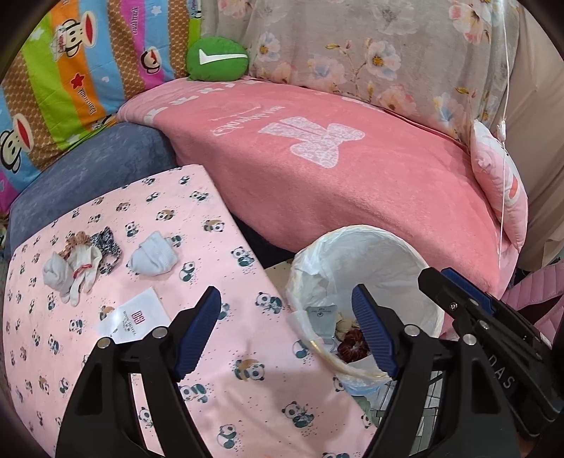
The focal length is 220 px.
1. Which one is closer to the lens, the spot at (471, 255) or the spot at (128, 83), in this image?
The spot at (471, 255).
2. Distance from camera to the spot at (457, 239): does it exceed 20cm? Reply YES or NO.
YES.
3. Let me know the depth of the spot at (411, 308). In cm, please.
Roughly 33.3cm.
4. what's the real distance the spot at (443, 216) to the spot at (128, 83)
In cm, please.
Roughly 124.7cm.
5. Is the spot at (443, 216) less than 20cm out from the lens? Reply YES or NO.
NO.
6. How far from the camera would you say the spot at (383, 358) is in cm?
Roughly 7.0cm.
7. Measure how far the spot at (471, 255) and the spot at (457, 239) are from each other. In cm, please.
Roughly 4.7cm.
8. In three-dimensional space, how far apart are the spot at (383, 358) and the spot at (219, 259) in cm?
Roughly 27.0cm.
